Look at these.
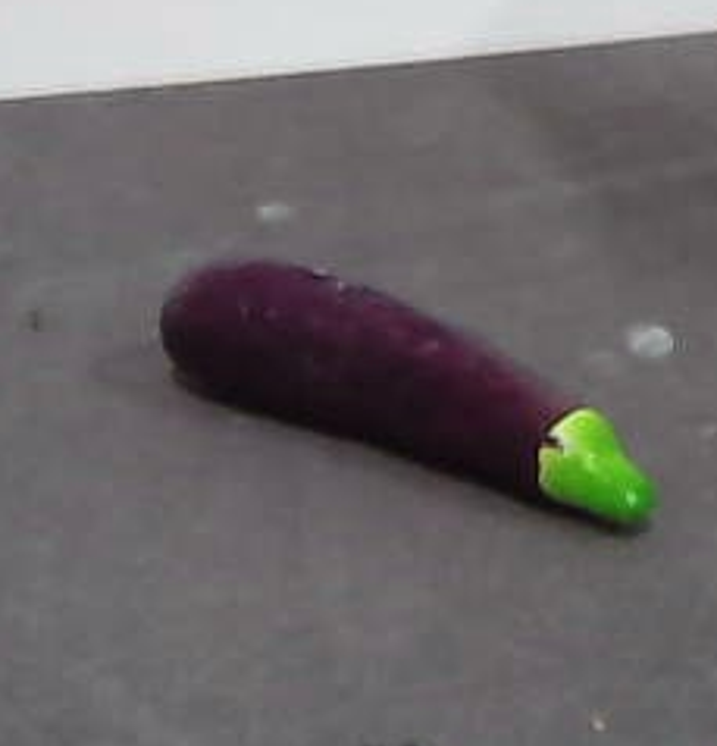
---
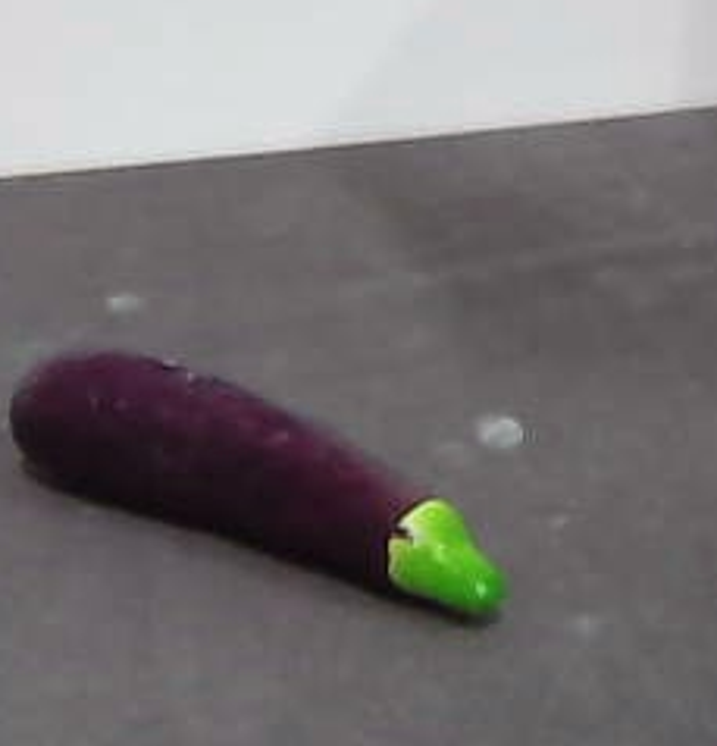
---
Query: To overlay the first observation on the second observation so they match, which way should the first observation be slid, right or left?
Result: left
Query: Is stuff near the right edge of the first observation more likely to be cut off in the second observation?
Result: no
